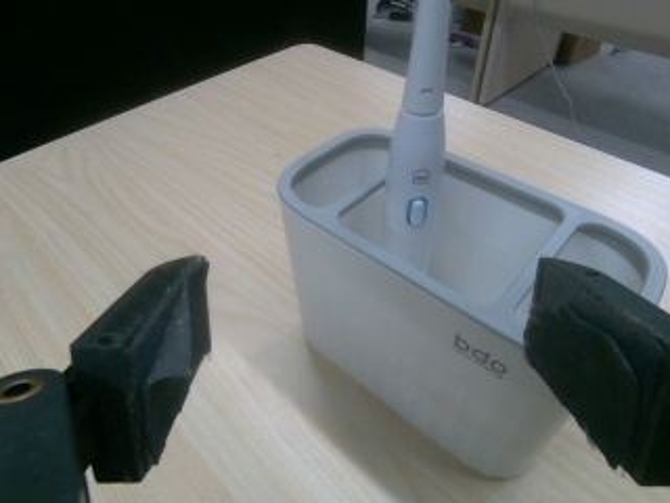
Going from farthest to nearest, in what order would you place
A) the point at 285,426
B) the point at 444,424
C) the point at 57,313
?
the point at 57,313 > the point at 285,426 > the point at 444,424

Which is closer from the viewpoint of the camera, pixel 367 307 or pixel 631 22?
pixel 367 307

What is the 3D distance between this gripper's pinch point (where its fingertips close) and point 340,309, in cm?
10.7

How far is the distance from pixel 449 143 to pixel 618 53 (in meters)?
2.21

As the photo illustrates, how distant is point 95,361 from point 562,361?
8.0 centimetres

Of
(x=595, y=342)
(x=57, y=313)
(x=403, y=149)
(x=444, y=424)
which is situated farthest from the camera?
(x=57, y=313)

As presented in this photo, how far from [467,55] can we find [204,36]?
1.65 meters

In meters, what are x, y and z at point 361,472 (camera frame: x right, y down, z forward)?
(0.013, 0.109, 0.225)

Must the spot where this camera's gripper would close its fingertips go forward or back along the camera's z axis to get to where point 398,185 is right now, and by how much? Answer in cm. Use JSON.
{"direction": "forward", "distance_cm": 7.8}

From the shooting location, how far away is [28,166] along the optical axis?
1.363 ft

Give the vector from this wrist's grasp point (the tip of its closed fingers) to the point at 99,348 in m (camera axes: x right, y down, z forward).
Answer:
(-0.040, 0.007, -0.050)

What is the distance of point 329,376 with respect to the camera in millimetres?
262

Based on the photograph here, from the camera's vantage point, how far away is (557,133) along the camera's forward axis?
163.8 centimetres

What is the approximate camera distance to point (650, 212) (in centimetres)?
36.1

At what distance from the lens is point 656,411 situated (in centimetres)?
6.6

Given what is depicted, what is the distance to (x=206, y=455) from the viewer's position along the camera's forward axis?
23.2 cm

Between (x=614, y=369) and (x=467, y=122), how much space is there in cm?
42.0

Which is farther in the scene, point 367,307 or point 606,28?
point 606,28

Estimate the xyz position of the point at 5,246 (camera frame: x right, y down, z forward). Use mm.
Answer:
(-253, -4, 342)

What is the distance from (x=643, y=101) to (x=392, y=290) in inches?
82.61

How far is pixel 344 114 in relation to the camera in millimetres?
470

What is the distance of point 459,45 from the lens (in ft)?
7.16

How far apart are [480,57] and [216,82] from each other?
1440mm

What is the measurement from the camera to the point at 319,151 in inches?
8.80

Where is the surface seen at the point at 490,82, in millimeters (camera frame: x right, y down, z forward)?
(600, -650, 1760)

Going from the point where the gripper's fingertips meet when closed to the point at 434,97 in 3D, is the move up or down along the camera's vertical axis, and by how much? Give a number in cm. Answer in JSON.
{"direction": "up", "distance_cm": 6.2}

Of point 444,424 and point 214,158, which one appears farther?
point 214,158
